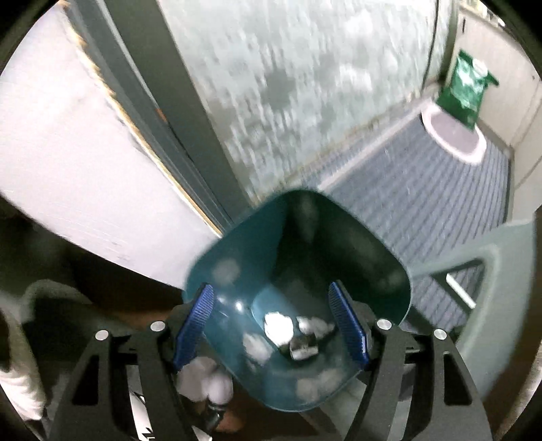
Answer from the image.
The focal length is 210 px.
Seen from the camera, the point at (158, 326) lies at a depth of 0.070 m.
By my estimate, the black tissue packet seen at (303, 344) is 0.374 m from the camera.
The teal bin seen at (379, 257) lies at roughly 0.237 m from the camera.
Of the point at (151, 163) and the point at (319, 339), the lower depth value goes to the point at (151, 163).
